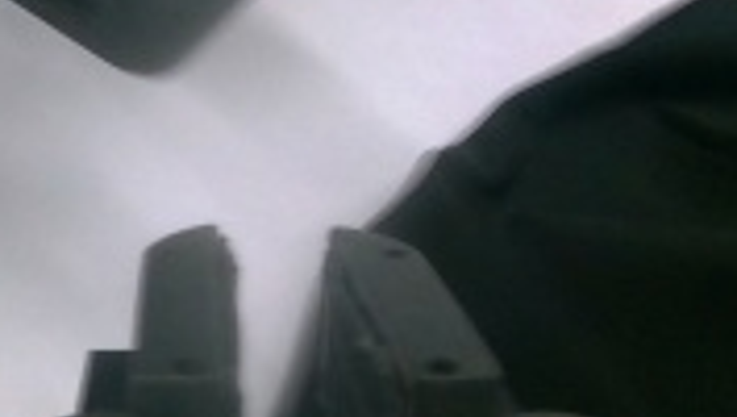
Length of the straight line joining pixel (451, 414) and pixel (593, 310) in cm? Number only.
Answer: 11.0
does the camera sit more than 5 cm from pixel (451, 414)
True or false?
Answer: True
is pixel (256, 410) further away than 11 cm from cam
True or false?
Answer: True
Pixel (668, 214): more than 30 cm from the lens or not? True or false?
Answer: False
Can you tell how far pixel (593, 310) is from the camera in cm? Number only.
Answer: 18.2
